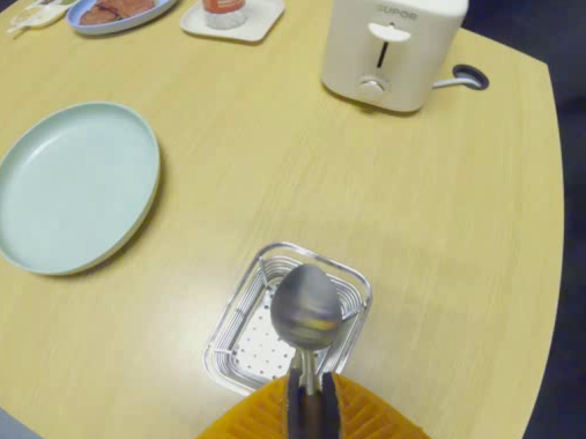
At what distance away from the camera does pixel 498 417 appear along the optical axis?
24.7 cm

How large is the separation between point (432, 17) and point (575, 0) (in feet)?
1.458

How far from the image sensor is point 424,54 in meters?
0.301

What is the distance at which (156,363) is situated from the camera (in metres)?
0.267

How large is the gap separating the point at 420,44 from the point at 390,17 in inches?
1.61

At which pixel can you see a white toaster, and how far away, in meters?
(394,27), 0.280 meters

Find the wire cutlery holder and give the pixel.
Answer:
(261, 321)

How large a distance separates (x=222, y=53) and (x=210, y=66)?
3.1cm

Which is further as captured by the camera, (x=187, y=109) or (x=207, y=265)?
(x=187, y=109)

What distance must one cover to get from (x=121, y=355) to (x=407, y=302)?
24.9 cm

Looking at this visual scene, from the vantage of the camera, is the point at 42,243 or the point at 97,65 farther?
the point at 97,65

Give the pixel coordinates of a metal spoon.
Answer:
[308,307]

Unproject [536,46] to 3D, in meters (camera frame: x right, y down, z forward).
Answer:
(0.445, -0.371, 0.504)

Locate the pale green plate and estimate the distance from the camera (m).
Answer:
[73,186], 0.336 m

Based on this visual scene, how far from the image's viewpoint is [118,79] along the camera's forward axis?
0.412 m

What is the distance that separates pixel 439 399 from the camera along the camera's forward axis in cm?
25.9

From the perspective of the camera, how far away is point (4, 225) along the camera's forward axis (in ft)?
0.986

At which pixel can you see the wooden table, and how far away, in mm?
(378, 188), 355 mm

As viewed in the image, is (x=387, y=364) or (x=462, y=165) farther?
(x=462, y=165)

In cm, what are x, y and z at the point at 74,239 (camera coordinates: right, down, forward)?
(-20.9, 2.2, 31.0)

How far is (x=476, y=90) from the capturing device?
42.3 cm

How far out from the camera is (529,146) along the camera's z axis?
1.283 feet
